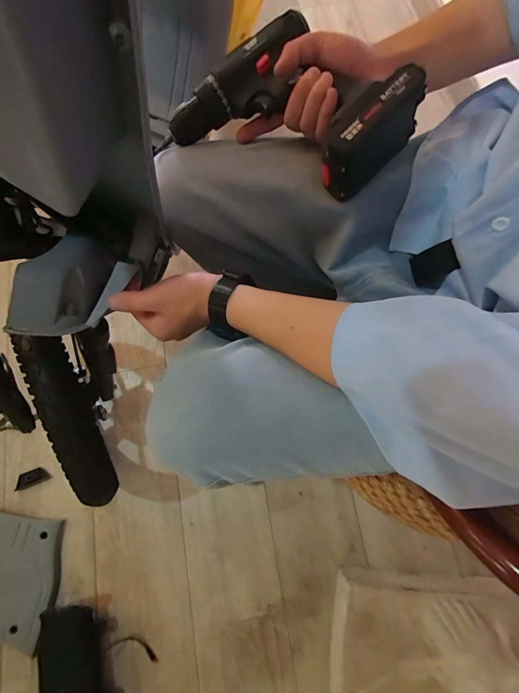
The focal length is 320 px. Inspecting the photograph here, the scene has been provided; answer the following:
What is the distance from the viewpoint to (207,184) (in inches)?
14.21

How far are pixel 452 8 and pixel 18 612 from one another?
1165 millimetres

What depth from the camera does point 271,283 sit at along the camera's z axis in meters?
0.460

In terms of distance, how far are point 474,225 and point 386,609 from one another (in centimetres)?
73.3

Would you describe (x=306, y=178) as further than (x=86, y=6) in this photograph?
Yes

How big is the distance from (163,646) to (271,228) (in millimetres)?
851

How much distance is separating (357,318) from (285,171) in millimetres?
218

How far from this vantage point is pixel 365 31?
46.91 inches

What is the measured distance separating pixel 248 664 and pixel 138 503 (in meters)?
0.414

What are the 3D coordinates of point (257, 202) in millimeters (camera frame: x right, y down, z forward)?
(-3, -167, 367)

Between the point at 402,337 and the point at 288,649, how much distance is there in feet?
2.627

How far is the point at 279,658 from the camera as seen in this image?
68.0 cm

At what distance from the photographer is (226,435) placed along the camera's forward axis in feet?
0.834

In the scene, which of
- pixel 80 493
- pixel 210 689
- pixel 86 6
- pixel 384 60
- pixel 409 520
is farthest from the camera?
pixel 210 689

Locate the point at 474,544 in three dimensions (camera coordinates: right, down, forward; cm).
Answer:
(19.6, 18.0, 28.8)

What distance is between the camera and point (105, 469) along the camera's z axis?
0.584 meters

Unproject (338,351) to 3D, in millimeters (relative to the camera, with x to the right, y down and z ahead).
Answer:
(59, 4, 235)

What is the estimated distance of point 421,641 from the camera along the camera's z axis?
2.005 feet

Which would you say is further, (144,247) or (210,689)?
(210,689)

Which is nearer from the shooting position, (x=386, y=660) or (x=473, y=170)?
(x=473, y=170)

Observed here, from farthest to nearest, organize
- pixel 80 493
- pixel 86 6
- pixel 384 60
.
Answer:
1. pixel 80 493
2. pixel 384 60
3. pixel 86 6

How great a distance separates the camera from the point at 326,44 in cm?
31.9

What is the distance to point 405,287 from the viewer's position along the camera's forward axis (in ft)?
1.121
